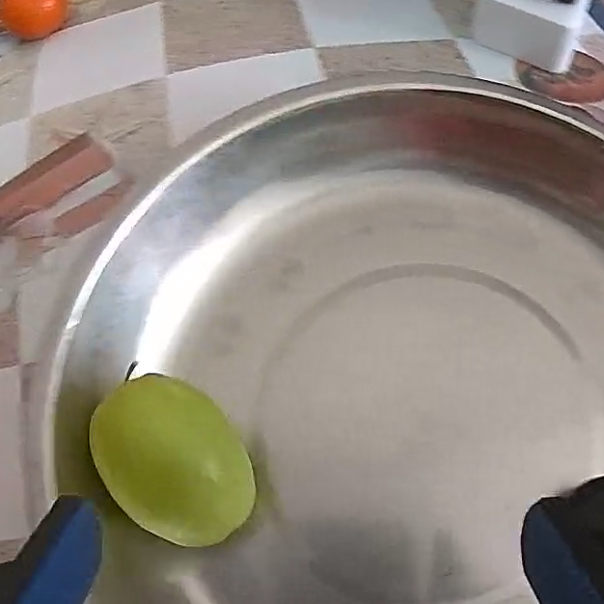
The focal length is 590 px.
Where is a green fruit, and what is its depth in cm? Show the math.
Pixel: (173, 462)
Opposite edges: (118, 386), (225, 536)
Apparent span = √((225 - 118)² + (536 - 386)²) = 184 px
Actual span ≈ 4.9 cm
Distance = focal length · actual span / apparent span = 590 · 4.9 / 184 = 15.7 cm
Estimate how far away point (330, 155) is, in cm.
19.9
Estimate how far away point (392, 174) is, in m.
0.205
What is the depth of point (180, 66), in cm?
23.8
